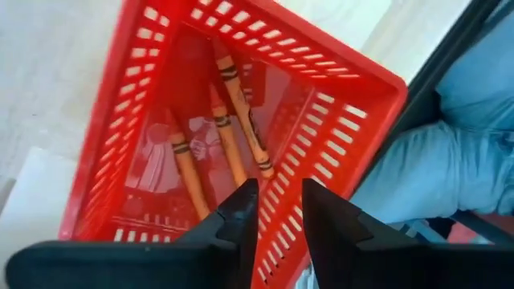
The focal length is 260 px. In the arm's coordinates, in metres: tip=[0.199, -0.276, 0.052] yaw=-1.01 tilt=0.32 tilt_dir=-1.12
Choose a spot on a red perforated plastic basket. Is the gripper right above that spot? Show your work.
Red perforated plastic basket: at (337, 129)
Going straight down, the gripper lands at: (246, 143)
Gap right in the image: about 0.042 m
Gap up in the image: about 0.015 m
Image right, in the arm's axes = (cos(yaw), sin(yaw)) = (cos(-1.01), sin(-1.01)) = (0.532, -0.847)
Image up, in the arm's axes = (-sin(yaw), cos(yaw)) = (0.847, 0.532)
Move = gap right * image right + gap up * image up = 0.042 * (0.532, -0.847) + 0.015 * (0.847, 0.532) = (0.035, -0.028) m
New position = tip + move = (0.199, -0.276) + (0.035, -0.028) = (0.234, -0.304) m
Distance to move = sqrt(0.035^2 + (-0.028)^2) = 0.045 m
Lined up (within 0.02 m)? 0.045 >= 0.02, so no
